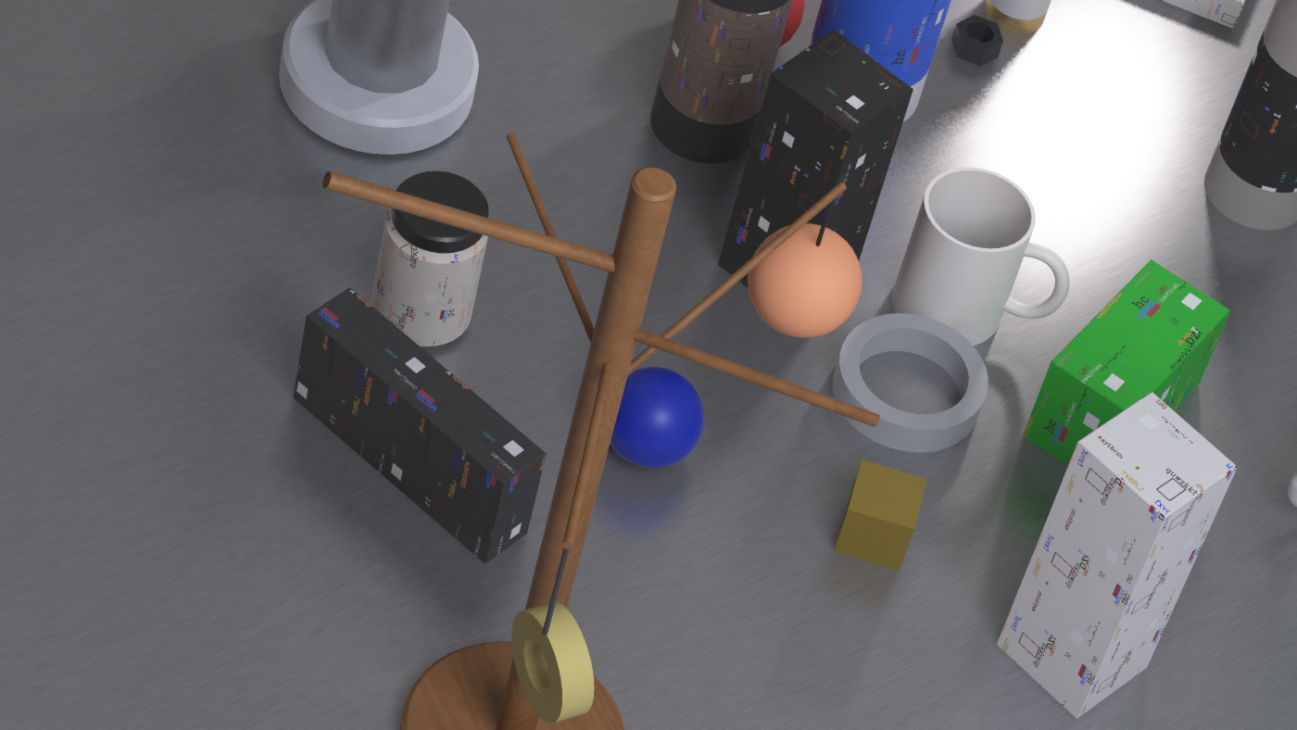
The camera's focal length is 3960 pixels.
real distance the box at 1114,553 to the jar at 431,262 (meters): 0.5
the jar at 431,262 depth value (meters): 2.6
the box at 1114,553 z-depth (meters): 2.4
